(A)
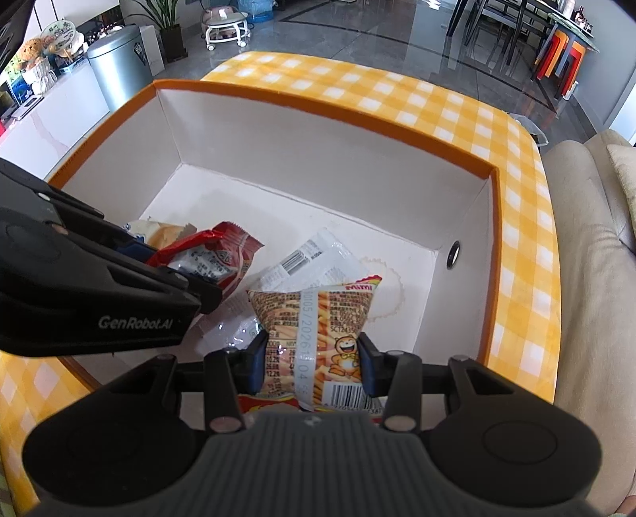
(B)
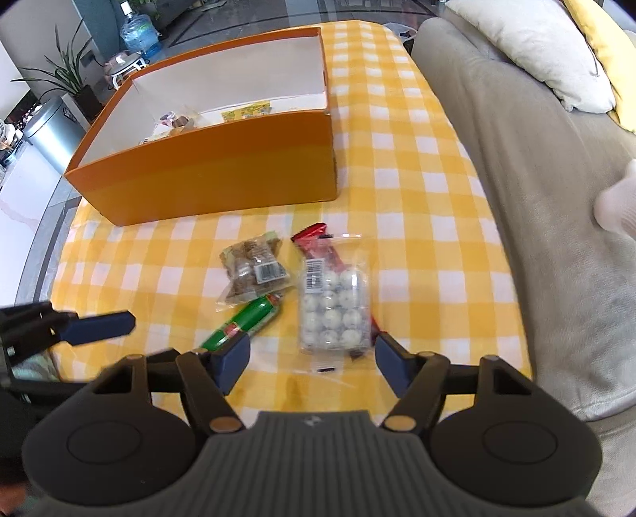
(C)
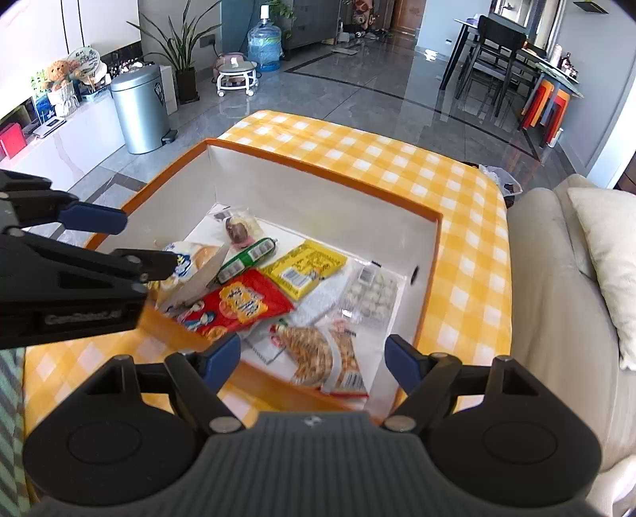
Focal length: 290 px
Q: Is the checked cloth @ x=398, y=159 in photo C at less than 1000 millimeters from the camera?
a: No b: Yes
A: b
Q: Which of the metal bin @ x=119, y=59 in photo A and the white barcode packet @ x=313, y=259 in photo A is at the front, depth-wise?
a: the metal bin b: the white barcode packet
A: b
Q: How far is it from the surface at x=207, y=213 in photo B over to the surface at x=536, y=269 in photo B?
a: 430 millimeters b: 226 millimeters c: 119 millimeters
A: a
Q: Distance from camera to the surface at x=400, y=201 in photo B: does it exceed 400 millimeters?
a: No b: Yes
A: a
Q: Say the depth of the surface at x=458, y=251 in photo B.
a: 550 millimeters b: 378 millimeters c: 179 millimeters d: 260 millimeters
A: d
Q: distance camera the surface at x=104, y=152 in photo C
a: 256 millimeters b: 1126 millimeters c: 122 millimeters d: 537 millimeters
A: b
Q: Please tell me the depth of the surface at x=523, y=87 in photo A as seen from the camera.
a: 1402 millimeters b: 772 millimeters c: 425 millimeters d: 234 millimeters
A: a
